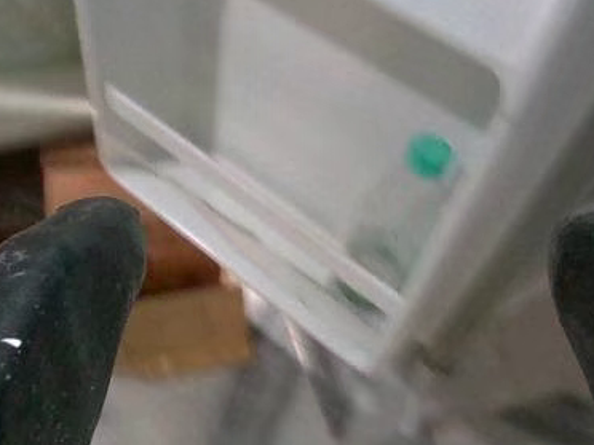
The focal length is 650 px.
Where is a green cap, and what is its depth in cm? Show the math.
Location: (428, 155)
Edge pixels: (407, 155), (452, 155)
Apparent size = 452 - 407 = 45 px
Real size ≈ 3.2 cm
Distance from the camera = focal length · real size / apparent size = 650 · 3.2 / 45 = 46.2 cm
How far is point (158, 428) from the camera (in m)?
0.809
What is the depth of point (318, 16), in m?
0.448
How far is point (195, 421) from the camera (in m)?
0.821
